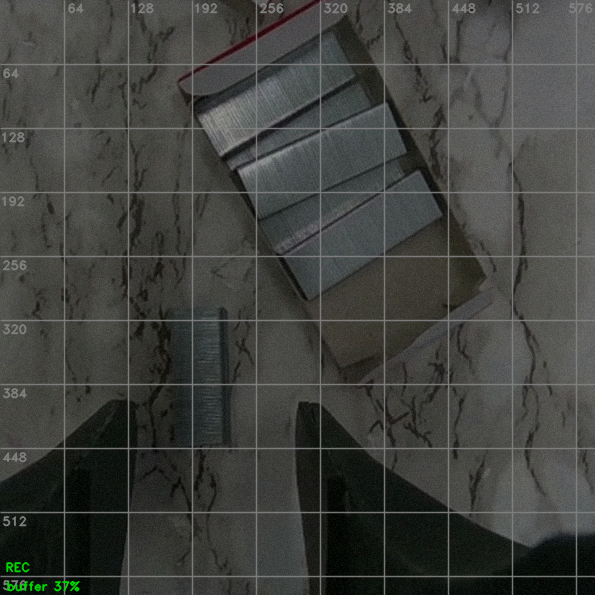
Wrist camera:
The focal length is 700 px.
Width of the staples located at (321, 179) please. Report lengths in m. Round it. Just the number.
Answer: 0.01
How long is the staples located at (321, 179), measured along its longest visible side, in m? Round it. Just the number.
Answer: 0.04
